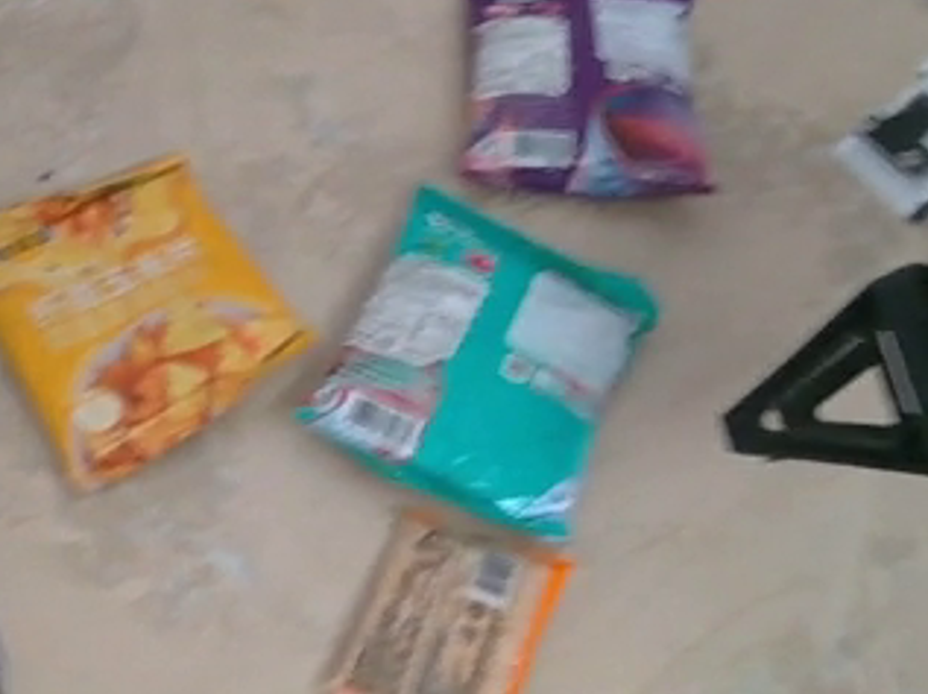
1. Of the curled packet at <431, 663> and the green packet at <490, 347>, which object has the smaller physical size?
curled packet
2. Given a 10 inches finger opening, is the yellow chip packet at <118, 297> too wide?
No.
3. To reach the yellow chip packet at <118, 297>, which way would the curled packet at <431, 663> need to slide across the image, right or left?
left
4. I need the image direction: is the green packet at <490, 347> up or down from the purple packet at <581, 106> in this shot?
down
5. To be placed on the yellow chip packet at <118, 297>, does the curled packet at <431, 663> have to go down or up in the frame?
up
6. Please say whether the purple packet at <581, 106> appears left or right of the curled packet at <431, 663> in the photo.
right
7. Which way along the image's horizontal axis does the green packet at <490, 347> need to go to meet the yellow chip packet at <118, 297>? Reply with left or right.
left
